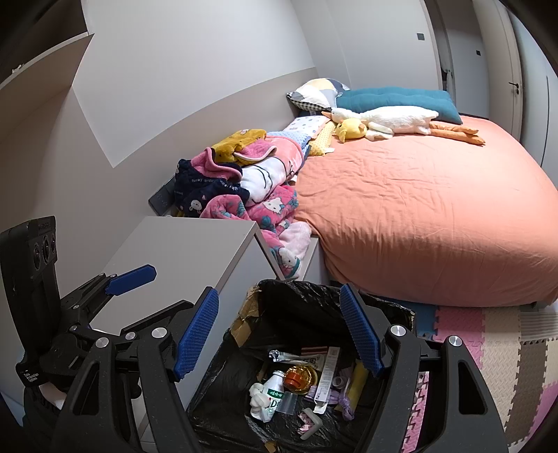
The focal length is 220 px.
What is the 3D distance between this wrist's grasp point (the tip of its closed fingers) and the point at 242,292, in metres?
0.297

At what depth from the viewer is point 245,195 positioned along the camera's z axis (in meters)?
0.672

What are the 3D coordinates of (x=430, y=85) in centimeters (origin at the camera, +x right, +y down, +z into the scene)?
(180.9, -178.1, 157.9)

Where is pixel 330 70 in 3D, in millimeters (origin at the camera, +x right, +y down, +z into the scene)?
(630, -2016, 2006)

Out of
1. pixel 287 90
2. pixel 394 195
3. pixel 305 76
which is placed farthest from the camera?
pixel 305 76

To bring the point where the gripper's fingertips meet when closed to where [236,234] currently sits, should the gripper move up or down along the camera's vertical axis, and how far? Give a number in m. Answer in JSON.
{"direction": "up", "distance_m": 0.037}

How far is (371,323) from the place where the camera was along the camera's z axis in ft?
0.262

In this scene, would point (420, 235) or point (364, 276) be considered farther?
point (364, 276)

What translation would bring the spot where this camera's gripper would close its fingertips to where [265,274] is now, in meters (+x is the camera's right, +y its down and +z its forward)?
(-0.033, 0.053, 0.351)

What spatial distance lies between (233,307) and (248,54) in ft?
4.771

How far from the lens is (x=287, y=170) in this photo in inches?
36.01

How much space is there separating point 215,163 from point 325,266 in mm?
590

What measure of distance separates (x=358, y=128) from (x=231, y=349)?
1.322 meters

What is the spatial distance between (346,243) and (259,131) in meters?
0.638

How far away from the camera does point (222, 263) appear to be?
37.3 centimetres

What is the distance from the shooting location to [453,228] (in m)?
0.571

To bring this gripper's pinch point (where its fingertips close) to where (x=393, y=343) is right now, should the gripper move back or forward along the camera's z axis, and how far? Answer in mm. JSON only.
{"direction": "back", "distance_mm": 61}

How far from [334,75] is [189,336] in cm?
288.9

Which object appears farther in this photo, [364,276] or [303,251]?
[364,276]

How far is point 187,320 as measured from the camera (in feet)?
0.281

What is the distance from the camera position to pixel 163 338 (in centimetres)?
7.1

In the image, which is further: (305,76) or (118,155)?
(305,76)

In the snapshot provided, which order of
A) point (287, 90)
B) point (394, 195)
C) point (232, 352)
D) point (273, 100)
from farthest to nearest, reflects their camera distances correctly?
point (287, 90), point (273, 100), point (394, 195), point (232, 352)

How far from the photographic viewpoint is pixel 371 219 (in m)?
0.730

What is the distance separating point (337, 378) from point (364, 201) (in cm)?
64.5

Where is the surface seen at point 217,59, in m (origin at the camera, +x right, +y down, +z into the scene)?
(-0.324, -0.925, 0.810)

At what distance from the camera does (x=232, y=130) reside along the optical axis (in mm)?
1004
